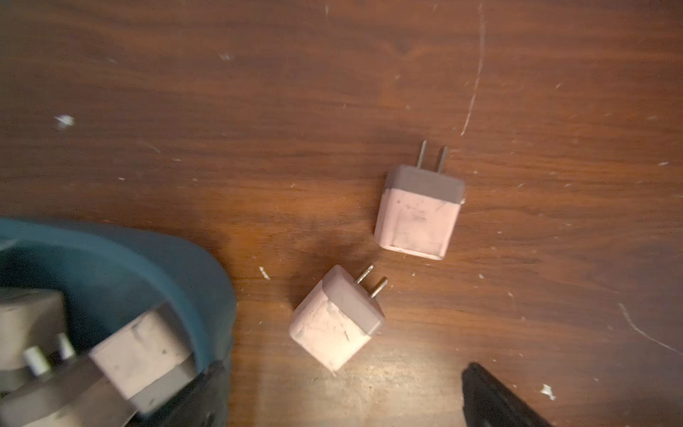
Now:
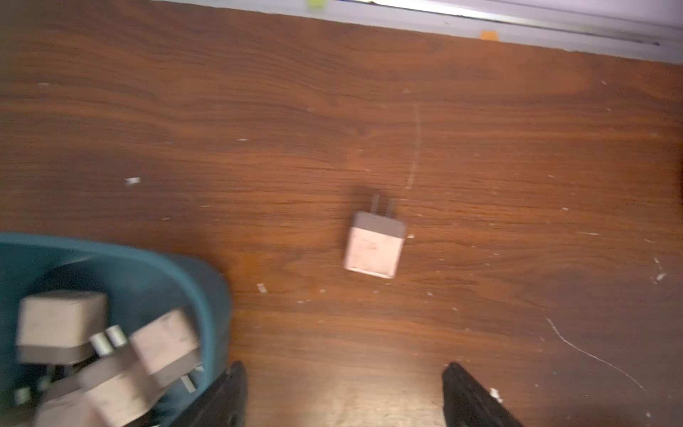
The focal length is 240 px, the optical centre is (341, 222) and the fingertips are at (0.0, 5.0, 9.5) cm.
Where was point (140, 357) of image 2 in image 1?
[108, 379]
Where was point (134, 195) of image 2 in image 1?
[70, 143]
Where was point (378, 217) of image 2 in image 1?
[429, 175]
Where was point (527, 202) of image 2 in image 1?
[615, 154]
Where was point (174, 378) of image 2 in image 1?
[158, 401]
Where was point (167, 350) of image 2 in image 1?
[143, 367]
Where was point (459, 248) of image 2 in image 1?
[522, 217]
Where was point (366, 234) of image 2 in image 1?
[411, 199]
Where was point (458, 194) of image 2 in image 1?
[528, 142]
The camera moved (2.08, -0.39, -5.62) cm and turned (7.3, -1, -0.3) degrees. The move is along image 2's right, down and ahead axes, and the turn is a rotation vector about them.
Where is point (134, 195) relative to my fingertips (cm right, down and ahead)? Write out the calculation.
Same point in image 1: (70, 143)
Lens distortion: small
Without the rotation = (70, 143) rotated by (-7.3, 1, 0.3) degrees = (88, 176)
Parallax in x = 88 - 134 = -46 px
Pixels from centre = 88 - 341 = -253 px
Depth = (focal length * move right - pixels from centre * move ahead) / parallax = (240 * 2.08 - (-253) * (-5.62)) / (-46) = (499.2 - 1421.86) / (-46) = -922.66 / (-46) = 20.1 cm
Right of the camera ≈ -17.4 cm
Down from the camera ≈ -2.1 cm
Offset = (right, down, depth) - fingertips = (-17.4, -2.1, 20.1) - (0.0, 5.0, 9.5) = (-17.4, -7.1, 10.6) cm
Between the fingers? no
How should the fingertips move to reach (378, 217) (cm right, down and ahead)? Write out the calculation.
Same point in image 1: (429, 175)
Lens distortion: small
Without the rotation = (429, 175) rotated by (-7.3, 1, 0.3) degrees = (432, 206)
Parallax in x = 432 - 378 = 54 px
Pixels from centre = 432 - 341 = 91 px
Depth = (focal length * move right - pixels from centre * move ahead) / parallax = (240 * 2.08 - 91 * (-5.62)) / 54 = (499.2 - (-511.42)) / 54 = 1010.62 / 54 = 18.7 cm
Right of the camera = (x - centre x) * depth / focal length = (378 - 341) * 18.7 / 240 = 2.9 cm
Down from the camera = (y - centre y) * depth / focal length = (217 - 222) * 18.7 / 240 = -0.4 cm
Offset = (right, down, depth) - fingertips = (2.9, -0.4, 18.7) - (0.0, 5.0, 9.5) = (2.9, -5.4, 9.2) cm
Between the fingers? no
